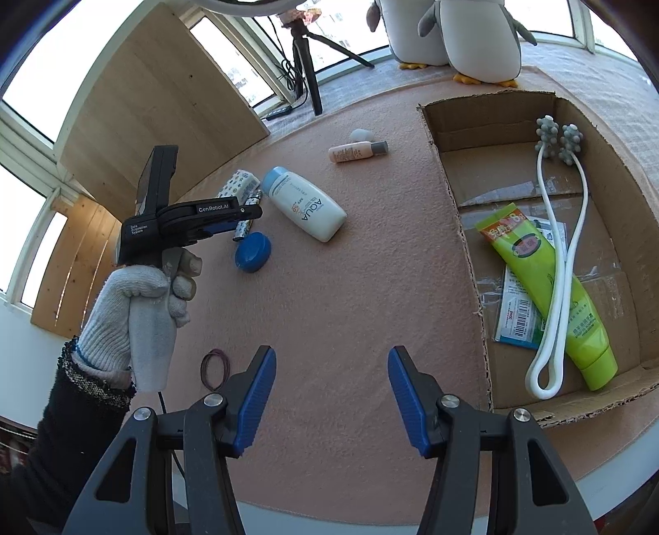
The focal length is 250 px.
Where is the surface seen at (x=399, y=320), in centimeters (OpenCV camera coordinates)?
(5.4, 2.7, 19.4)

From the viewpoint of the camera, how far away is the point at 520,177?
6.84 inches

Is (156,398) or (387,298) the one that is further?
(156,398)

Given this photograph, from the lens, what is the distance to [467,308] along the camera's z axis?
0.17 m

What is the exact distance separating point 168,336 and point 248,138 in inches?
16.27

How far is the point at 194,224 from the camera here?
0.21 m

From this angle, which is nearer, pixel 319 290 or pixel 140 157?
pixel 319 290

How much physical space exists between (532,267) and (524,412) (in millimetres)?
117

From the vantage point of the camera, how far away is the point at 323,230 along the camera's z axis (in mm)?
242

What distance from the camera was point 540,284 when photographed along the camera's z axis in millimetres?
130

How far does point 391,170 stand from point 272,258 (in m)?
0.17

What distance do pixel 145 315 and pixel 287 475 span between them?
194mm

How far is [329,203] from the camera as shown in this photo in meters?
0.25

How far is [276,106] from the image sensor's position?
1.557 feet

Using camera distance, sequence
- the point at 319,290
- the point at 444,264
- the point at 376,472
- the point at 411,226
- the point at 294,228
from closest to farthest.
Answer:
the point at 376,472
the point at 444,264
the point at 411,226
the point at 319,290
the point at 294,228

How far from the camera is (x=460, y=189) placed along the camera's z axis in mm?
199

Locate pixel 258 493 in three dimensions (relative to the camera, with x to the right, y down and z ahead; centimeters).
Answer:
(-7.3, 20.9, 18.4)

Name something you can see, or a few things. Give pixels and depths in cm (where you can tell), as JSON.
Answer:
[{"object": "cardboard box", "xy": [485, 250], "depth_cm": 17.3}, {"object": "white massager", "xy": [560, 288]}, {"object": "purple rubber band", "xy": [215, 369]}, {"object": "flat packet", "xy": [517, 325], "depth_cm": 13.8}, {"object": "pink mat", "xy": [362, 313], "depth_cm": 21.1}]
